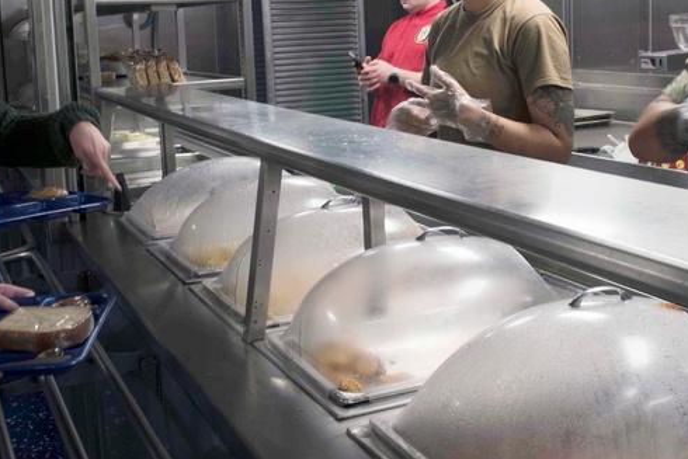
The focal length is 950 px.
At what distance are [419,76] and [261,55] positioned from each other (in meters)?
3.01

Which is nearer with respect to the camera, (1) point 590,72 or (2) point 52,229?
(2) point 52,229

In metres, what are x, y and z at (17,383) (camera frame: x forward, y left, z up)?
(2.73, 0.93, -0.44)

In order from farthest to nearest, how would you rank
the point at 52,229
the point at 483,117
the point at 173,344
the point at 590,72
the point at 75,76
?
1. the point at 590,72
2. the point at 75,76
3. the point at 52,229
4. the point at 483,117
5. the point at 173,344

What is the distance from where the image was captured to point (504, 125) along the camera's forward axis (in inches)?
96.6

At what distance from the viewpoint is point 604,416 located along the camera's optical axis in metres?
1.17

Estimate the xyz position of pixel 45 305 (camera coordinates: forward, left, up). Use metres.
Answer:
(1.78, 0.56, -0.14)

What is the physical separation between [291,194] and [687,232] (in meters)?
1.46

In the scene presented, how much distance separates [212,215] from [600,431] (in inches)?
52.3

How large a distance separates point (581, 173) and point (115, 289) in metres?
1.35

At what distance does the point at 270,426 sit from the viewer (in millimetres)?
1431

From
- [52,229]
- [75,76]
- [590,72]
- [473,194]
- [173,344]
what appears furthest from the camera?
[590,72]

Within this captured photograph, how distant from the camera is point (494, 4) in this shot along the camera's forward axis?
2629 millimetres

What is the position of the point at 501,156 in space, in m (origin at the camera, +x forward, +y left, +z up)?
(1.43, -0.24, 0.11)

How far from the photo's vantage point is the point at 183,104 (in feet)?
8.50

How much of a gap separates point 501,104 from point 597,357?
4.98 feet

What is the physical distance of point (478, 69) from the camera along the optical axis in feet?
8.70

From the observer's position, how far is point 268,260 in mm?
1748

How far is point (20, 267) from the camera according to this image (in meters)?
3.95

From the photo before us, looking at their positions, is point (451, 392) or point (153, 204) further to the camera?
point (153, 204)

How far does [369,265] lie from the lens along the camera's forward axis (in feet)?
5.23

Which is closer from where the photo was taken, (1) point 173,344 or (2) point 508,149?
(1) point 173,344

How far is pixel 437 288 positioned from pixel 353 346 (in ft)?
0.54
